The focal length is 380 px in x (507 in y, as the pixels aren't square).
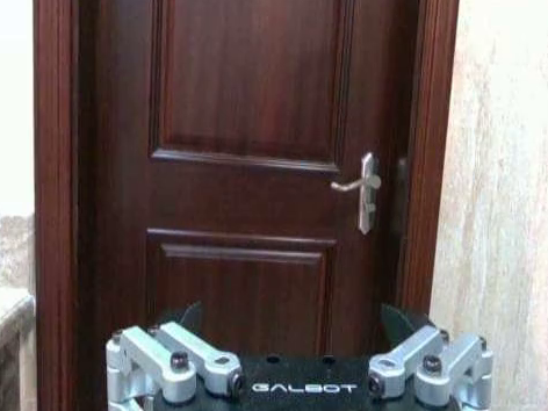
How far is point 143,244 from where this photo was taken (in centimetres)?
86.6

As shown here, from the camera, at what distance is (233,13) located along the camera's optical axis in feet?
2.73

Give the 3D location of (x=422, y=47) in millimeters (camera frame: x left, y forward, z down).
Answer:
(-311, 782, -250)

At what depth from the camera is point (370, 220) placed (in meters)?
0.90

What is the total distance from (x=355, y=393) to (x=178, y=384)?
6.0 cm

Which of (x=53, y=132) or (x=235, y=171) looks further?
(x=235, y=171)

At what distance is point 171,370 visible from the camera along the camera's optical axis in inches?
5.18

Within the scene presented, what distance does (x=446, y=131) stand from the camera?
2.586ft

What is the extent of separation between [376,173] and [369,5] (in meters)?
0.29

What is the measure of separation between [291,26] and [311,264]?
0.42m

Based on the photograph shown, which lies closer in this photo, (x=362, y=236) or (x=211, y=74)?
(x=211, y=74)

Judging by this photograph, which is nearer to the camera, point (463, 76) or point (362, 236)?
point (463, 76)

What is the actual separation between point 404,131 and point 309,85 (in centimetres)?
22.7

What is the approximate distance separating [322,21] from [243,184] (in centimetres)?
33.4

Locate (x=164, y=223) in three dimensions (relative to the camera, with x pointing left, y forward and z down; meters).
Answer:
(0.252, 0.866, 0.031)

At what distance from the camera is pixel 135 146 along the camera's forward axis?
2.760 feet

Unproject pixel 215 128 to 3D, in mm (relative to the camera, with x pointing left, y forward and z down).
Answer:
(134, 857, -133)

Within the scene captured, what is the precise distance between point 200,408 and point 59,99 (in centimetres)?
72.9

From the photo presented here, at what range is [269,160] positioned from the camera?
0.87m

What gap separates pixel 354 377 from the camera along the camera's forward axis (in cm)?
13.4

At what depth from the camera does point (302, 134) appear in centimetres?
87.8
